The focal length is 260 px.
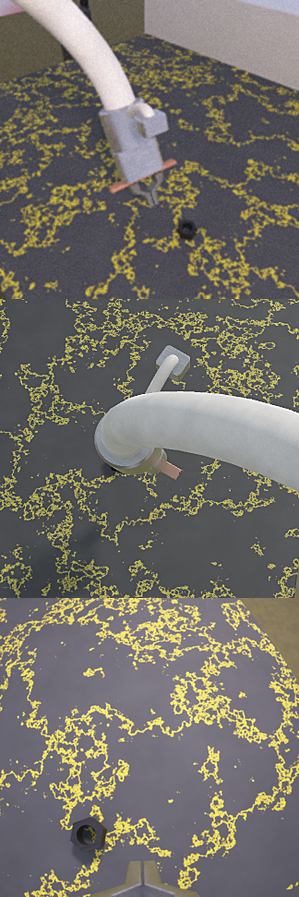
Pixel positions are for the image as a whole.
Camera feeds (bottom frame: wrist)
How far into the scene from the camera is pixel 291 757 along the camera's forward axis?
267 millimetres

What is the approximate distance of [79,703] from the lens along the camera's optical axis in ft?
1.008

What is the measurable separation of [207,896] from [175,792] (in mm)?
114

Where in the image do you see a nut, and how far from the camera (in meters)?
(79, 835), 0.249 meters

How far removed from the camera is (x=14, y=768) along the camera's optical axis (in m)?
0.288

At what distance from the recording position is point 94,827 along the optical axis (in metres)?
0.244

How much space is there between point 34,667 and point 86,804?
0.683 feet

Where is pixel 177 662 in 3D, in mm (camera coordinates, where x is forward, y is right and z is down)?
(315, 36, -107)

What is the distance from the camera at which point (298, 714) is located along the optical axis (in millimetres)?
282

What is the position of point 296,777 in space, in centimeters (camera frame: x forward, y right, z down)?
(25.9, 16.5, 3.4)

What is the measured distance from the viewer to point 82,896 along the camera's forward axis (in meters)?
0.238

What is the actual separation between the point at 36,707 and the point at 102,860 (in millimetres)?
203

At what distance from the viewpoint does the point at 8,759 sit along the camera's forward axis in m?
0.292

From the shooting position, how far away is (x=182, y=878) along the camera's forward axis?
0.782ft
